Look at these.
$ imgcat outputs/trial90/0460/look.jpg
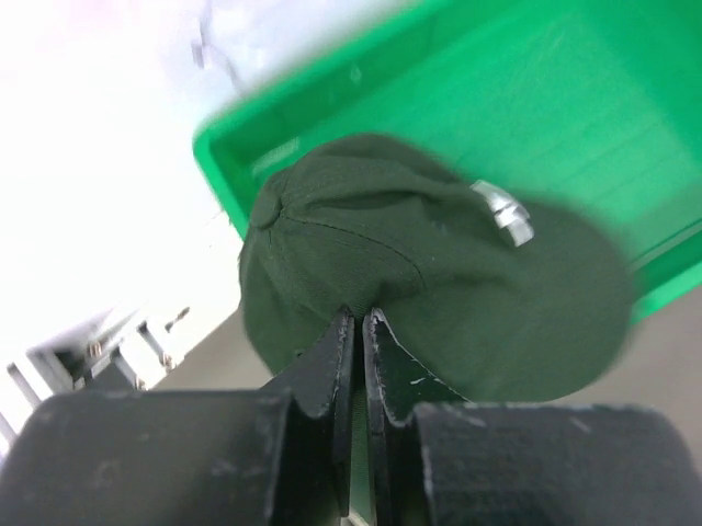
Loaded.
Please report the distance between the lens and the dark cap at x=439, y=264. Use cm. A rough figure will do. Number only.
16
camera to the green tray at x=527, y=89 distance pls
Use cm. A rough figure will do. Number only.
33
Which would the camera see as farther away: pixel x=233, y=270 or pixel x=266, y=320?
pixel x=233, y=270
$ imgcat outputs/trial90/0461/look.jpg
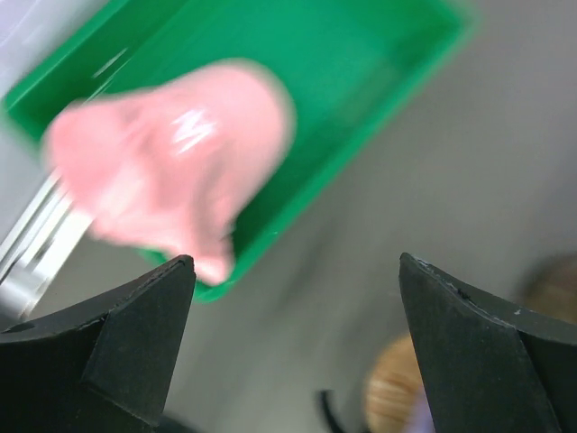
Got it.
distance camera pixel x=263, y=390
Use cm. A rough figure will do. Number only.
37
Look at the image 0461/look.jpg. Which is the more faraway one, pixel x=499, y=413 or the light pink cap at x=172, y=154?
light pink cap at x=172, y=154
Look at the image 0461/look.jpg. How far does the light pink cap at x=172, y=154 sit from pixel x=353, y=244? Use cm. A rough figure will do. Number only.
21
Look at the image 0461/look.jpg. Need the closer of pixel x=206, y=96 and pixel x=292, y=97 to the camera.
pixel x=206, y=96
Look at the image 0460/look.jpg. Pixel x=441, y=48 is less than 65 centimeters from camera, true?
yep
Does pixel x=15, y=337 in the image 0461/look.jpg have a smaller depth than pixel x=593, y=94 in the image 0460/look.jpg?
yep
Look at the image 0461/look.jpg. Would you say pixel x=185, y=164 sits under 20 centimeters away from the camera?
nope
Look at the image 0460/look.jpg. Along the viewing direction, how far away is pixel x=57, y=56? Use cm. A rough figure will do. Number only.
18
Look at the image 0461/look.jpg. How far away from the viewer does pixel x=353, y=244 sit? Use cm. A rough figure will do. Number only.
38
